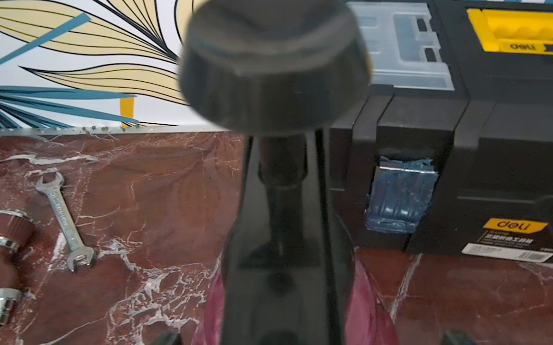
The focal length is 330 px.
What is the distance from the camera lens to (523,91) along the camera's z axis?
0.729ft

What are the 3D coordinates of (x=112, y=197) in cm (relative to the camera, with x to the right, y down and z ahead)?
(-19.4, 2.7, 42.6)

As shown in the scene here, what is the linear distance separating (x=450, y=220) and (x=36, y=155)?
515mm

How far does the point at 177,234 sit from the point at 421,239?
0.261 meters

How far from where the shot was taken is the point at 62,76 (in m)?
0.476

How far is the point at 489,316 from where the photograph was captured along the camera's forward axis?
0.303 metres

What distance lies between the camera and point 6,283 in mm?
349

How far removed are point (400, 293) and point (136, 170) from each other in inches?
13.63

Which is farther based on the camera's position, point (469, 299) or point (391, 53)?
point (469, 299)

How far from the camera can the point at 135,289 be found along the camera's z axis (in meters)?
0.353

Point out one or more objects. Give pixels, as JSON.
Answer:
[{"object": "upright pink pump sprayer", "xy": [372, 344]}]

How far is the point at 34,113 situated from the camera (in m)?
0.526

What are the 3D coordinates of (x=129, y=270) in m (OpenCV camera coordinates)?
(-0.149, 0.093, 0.367)

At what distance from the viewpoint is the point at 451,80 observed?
0.764 feet

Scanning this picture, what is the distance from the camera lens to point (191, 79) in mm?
50

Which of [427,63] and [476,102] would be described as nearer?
[476,102]

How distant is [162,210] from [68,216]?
0.103m

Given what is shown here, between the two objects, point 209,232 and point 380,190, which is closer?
point 380,190
